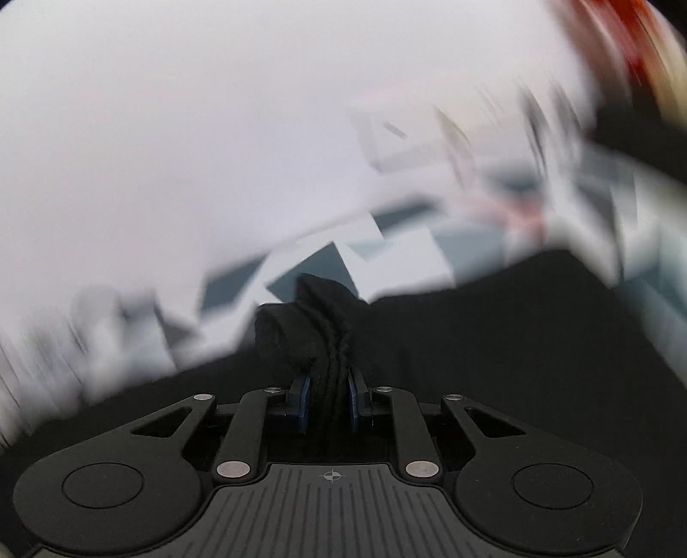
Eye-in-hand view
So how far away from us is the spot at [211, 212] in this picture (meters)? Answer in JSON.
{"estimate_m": 0.453}
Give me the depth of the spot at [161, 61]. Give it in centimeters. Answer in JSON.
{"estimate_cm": 31.6}
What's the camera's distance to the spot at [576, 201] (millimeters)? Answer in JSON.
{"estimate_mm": 312}
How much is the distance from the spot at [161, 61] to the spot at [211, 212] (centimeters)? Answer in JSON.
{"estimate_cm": 25.7}
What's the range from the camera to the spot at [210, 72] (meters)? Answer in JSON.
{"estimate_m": 0.347}
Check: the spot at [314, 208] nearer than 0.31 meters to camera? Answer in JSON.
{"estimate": false}
